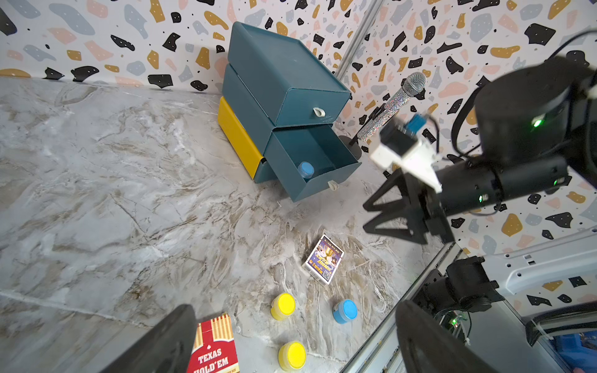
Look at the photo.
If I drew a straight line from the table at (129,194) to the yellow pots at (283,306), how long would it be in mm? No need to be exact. approx. 312 millimetres
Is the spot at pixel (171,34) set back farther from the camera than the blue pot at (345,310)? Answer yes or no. yes
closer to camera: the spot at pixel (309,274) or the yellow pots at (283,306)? the yellow pots at (283,306)
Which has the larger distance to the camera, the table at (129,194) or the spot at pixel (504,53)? the spot at pixel (504,53)
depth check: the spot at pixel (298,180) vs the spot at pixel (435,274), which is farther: the spot at pixel (435,274)
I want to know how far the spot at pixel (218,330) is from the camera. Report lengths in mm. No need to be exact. approx. 286 millimetres
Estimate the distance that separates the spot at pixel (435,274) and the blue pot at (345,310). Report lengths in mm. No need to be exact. approx. 341 millimetres
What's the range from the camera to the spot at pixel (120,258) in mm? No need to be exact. approx. 300 millimetres
